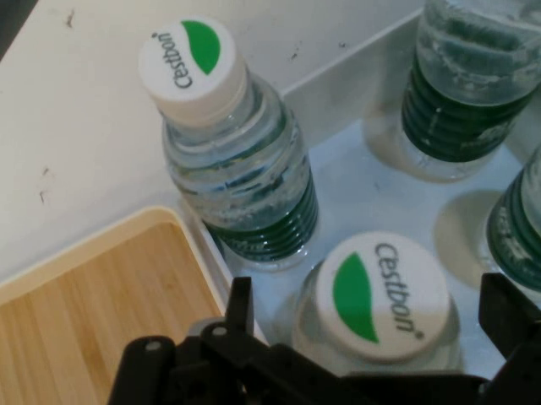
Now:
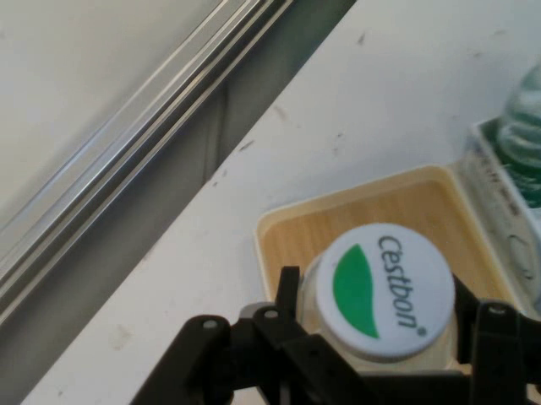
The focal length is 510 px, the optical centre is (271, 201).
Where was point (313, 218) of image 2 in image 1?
[11, 307]
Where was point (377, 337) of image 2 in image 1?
moved
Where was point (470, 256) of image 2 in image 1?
hidden
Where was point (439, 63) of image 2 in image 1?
hidden
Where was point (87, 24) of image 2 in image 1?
out of view
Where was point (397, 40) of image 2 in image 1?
[116, 16]
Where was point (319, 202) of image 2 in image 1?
[14, 284]
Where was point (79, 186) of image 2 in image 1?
out of view
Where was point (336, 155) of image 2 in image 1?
[42, 202]
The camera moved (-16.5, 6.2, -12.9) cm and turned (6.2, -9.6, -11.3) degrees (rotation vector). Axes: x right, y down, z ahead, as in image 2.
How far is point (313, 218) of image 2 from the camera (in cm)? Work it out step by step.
In image 1: (11, 307)
Lens distortion: small
With the camera's turn undone = (11, 307) rotated by (-6.2, 9.6, 11.3) degrees = (86, 313)
Disparity in x = 86 − 313 = -227 px
Pixels from centre = 86 − 271 = -185 px
Depth = (focal length × move right − pixels from centre × move ahead) ÷ disparity = (510 × (-16.5) − (-185) × (-12.9)) ÷ (-227) = (-8415 − 2386.5) ÷ (-227) = -10801.5 ÷ (-227) = 47.6 cm
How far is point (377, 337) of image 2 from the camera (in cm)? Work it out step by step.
In image 1: it moved, so can't triangulate
Depth by eye ≈ 13.6 cm
